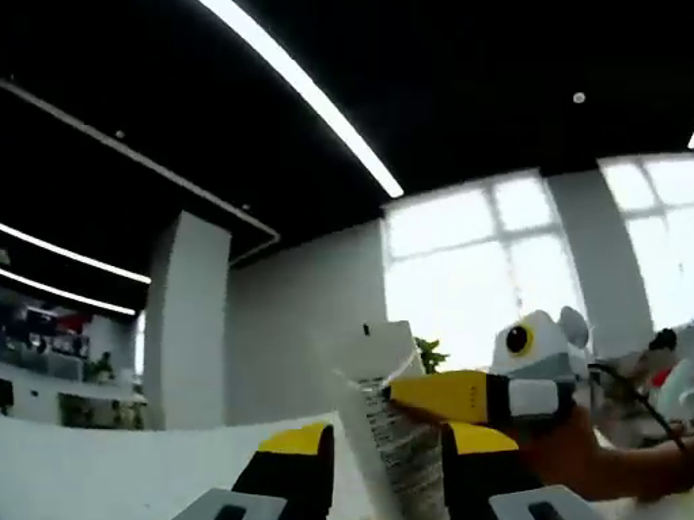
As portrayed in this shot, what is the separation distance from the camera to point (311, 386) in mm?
2729

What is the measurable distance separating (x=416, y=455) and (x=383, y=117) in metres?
2.457

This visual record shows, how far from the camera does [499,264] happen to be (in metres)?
2.254

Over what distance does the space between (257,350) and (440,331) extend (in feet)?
7.184

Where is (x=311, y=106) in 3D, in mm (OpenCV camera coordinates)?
(-255, -1012, 1700)

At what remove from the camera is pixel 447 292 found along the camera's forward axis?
2.413 meters

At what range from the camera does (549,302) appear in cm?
191.2

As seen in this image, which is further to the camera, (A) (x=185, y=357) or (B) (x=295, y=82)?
(A) (x=185, y=357)

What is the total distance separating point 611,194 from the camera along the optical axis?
1.777 metres

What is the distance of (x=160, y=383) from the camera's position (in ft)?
6.567

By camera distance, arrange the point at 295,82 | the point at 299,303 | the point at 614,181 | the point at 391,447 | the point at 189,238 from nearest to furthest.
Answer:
the point at 391,447, the point at 295,82, the point at 614,181, the point at 189,238, the point at 299,303

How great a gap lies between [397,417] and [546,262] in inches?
99.76

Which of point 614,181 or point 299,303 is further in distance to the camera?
point 299,303

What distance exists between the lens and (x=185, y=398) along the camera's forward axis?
2146mm

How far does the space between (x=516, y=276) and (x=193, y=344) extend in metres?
3.029

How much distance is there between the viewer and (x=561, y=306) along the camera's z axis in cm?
184.2

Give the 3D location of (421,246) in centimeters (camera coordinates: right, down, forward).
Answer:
(71.1, -13.7, 270.2)
